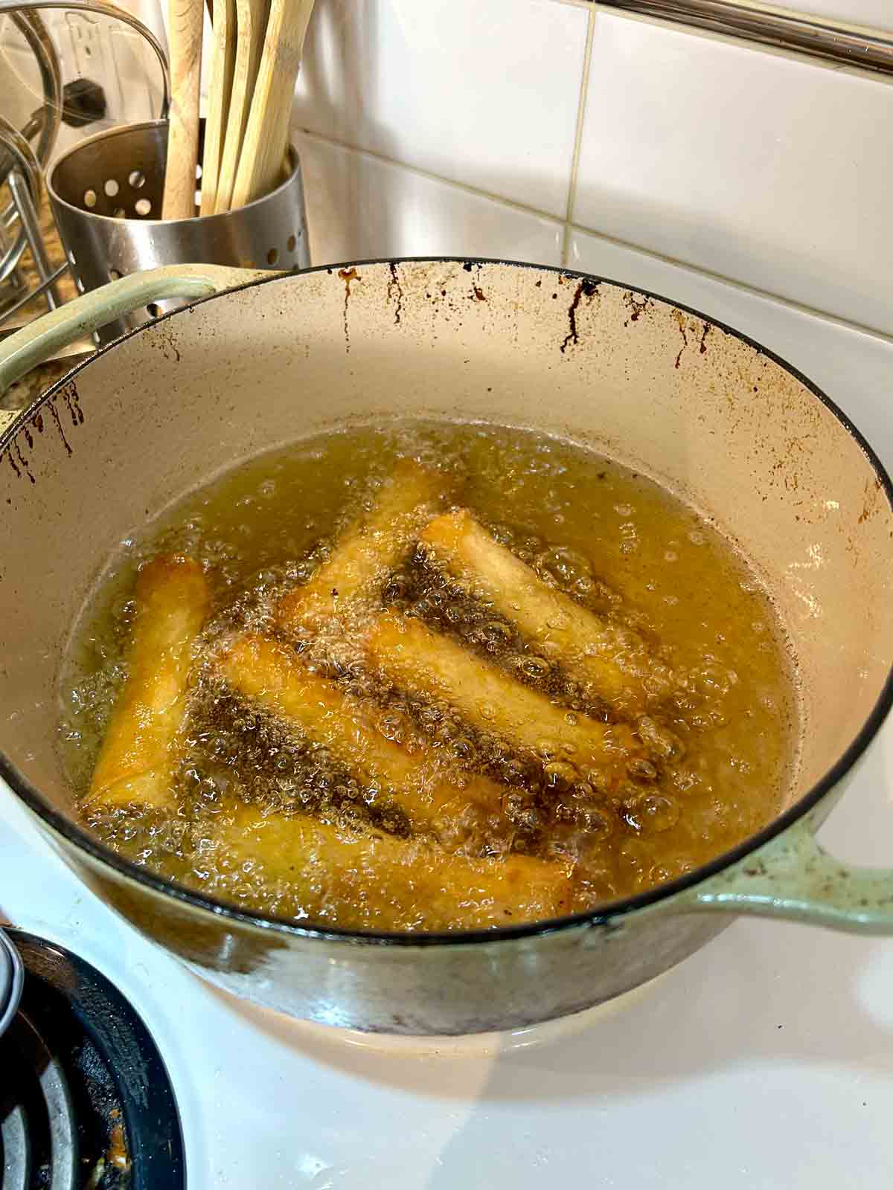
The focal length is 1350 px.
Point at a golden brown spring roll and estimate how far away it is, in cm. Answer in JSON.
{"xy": [391, 877], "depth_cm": 43.3}
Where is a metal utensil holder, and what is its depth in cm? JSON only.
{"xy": [143, 239], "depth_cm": 58.5}
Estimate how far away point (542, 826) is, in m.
0.45
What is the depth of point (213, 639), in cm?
50.6
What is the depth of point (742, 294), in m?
0.55
